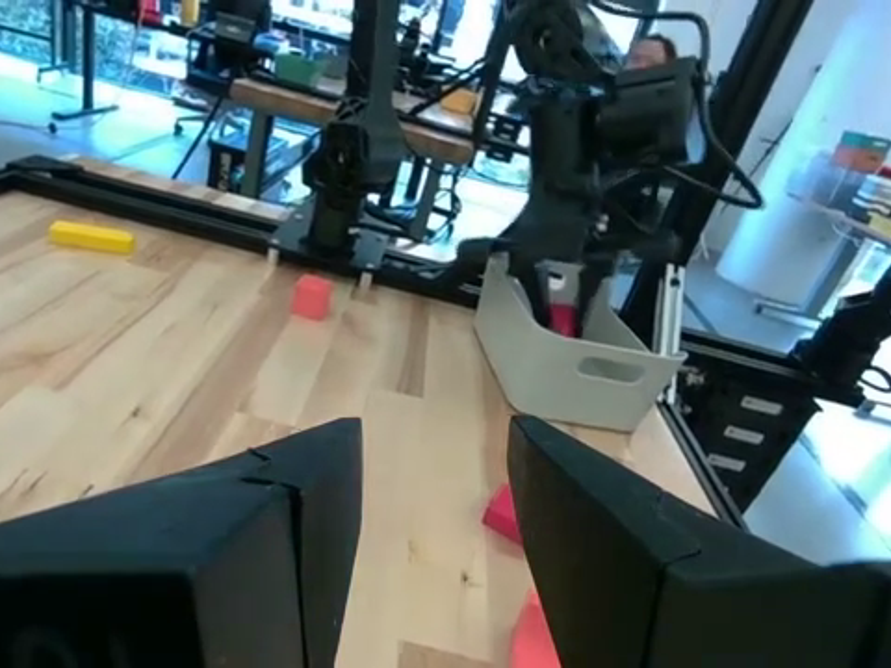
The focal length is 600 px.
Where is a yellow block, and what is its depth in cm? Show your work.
Pixel: (91, 238)
Edge pixels: (49, 231), (131, 243)
Size in the image = √((131 - 49)² + (243 - 231)²) = 83 px
Actual size ≈ 7.9 cm
Distance = focal length · actual size / size in the image = 600 · 7.9 / 83 = 57.1 cm
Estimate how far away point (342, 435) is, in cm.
9.7
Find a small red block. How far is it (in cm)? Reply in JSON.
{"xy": [310, 294], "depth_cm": 58.1}
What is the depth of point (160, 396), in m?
0.42
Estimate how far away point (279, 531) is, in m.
0.06
